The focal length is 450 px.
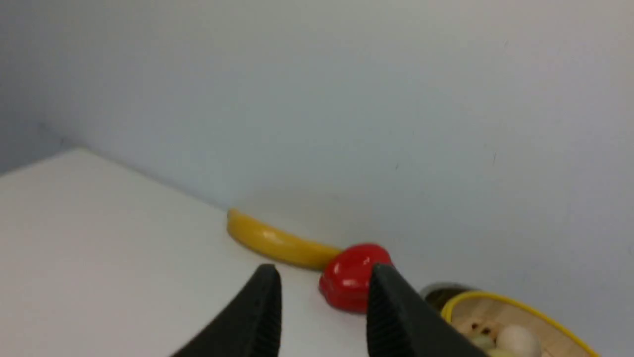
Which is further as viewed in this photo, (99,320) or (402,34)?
(402,34)

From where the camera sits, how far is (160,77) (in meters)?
0.524

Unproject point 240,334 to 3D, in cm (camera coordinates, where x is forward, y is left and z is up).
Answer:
(8.1, 1.4, -2.7)

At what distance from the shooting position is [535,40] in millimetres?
497

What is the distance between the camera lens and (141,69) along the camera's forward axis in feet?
1.711

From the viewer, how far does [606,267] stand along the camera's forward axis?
1.900 ft

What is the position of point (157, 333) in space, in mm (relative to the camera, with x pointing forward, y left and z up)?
(353, 127, -117)

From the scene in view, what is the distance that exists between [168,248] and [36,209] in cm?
12.4

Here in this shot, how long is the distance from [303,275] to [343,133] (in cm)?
17.8

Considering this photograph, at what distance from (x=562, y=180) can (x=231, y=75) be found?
417 millimetres

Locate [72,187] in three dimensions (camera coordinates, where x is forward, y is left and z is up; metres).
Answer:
(0.484, 0.265, -0.003)

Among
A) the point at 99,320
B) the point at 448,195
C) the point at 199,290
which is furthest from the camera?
the point at 448,195

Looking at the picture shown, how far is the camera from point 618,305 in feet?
1.955

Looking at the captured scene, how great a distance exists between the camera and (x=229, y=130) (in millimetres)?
542

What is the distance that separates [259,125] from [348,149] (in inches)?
4.36

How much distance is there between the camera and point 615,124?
1.720ft

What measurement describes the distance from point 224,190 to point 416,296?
1.629 ft

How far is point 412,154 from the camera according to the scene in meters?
0.542

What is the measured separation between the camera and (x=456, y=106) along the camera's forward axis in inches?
20.62

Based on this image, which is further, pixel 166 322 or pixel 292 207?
pixel 292 207

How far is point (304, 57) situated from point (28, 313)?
35.9 cm

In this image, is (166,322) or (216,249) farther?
(216,249)

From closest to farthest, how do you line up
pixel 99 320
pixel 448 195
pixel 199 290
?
pixel 99 320 → pixel 199 290 → pixel 448 195
